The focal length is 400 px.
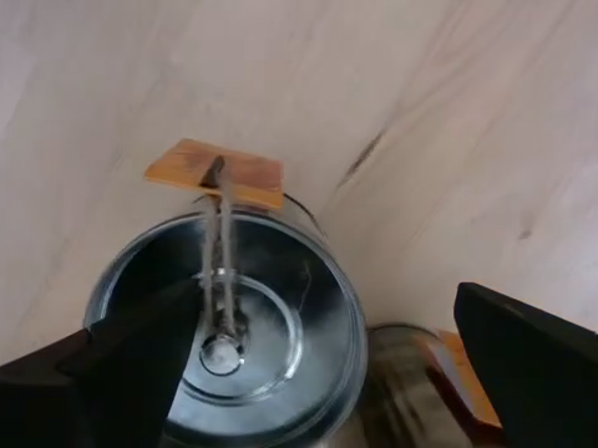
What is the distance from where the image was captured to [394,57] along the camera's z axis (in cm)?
18.4

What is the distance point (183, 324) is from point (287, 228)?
1.36 inches

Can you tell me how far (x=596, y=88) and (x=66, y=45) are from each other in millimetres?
242

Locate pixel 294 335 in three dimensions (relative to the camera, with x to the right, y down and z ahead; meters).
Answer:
(-0.001, 0.031, 0.112)

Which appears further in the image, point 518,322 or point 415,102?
point 415,102

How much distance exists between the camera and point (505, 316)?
8.6cm

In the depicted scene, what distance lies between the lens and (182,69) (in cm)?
17.9

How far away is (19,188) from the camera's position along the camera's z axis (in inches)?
7.18

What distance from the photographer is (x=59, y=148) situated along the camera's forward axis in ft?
0.593

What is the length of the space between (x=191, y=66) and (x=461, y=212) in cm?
14.4

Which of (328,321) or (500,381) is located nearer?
(500,381)

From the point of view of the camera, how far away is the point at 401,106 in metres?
0.187

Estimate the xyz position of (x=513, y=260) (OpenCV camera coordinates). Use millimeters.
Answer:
(107, 18, 203)

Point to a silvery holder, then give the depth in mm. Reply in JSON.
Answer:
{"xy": [224, 330], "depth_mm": 104}

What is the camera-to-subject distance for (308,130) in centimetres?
18.7

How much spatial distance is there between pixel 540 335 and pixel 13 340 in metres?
0.225

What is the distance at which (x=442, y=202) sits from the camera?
0.643 feet

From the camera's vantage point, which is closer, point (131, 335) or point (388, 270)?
point (131, 335)
